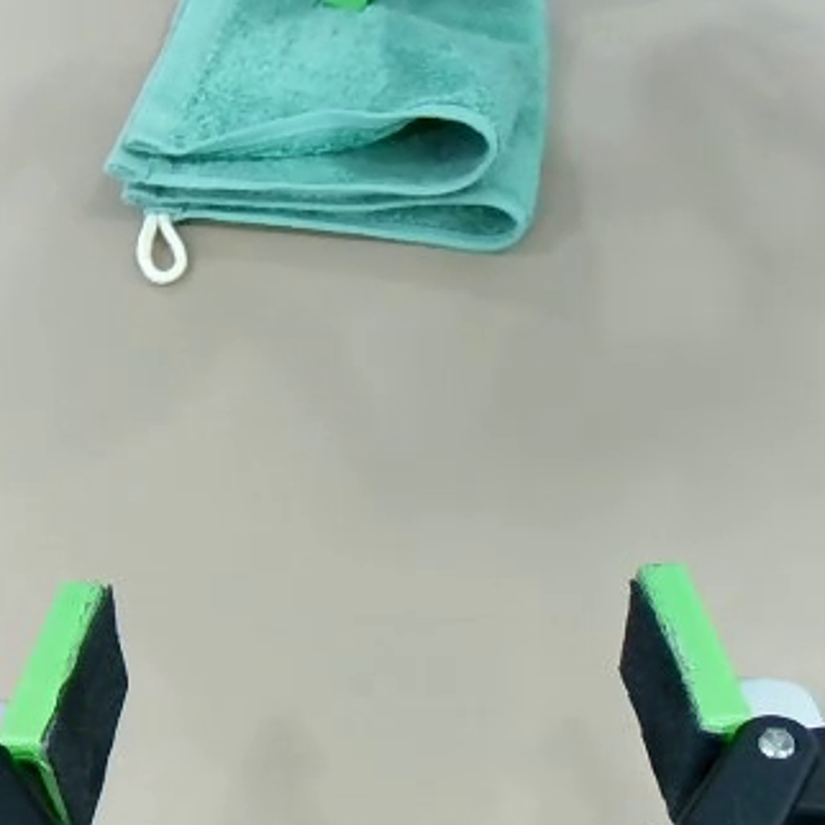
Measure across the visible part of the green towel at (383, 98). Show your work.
Real size ≈ 17.5 cm
Endpoints: (151, 74), (546, 115)
Size in the image = √((546 - 151)² + (115 - 74)²) = 397 px
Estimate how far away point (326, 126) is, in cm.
36.4
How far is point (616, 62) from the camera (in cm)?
44.0
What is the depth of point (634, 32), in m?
0.46
